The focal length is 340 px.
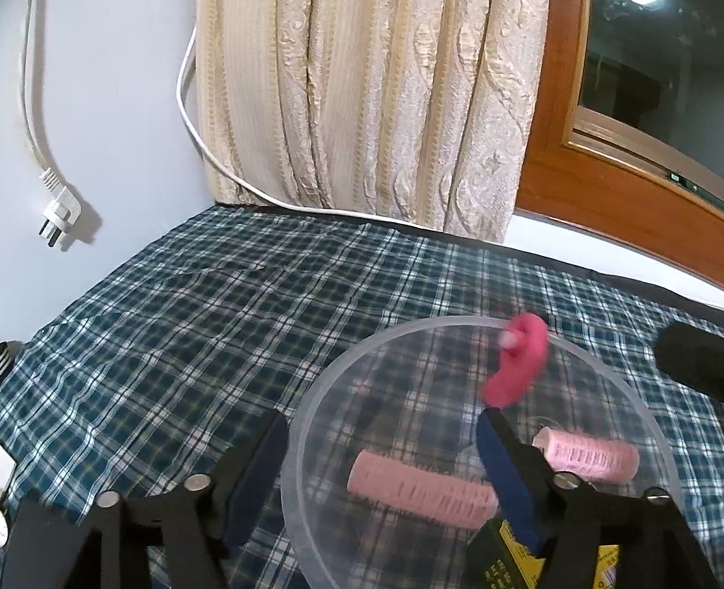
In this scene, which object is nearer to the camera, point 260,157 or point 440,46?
point 440,46

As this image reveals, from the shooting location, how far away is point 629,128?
38.1 cm

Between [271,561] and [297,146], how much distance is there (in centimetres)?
41.8

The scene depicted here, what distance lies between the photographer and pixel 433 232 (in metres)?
0.44

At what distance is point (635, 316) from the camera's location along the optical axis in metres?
0.31

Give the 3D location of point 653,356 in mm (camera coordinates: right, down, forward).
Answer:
(299, 56, 250)

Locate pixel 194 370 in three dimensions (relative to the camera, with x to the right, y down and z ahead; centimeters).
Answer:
(-11.9, 5.1, 21.5)

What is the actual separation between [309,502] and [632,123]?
66.2 centimetres

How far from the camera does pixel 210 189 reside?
46.4 cm

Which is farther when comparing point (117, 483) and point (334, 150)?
point (334, 150)

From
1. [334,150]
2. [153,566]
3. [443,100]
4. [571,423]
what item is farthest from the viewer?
[334,150]

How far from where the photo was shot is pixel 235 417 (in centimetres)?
18.8

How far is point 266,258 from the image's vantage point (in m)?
0.35

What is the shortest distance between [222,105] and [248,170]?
106mm

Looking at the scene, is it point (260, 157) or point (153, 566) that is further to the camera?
point (260, 157)

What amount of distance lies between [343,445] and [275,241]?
27.4 cm

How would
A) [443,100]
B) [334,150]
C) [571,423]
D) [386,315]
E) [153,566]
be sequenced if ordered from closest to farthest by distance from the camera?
[153,566] < [571,423] < [386,315] < [443,100] < [334,150]

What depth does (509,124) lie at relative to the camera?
1.071 ft

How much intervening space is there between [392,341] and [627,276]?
41.3 centimetres

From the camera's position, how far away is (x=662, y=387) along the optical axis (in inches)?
8.41

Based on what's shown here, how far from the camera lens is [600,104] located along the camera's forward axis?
1.281 ft

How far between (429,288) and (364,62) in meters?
0.26

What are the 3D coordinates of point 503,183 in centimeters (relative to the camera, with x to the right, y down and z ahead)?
(17.1, -14.0, 37.6)
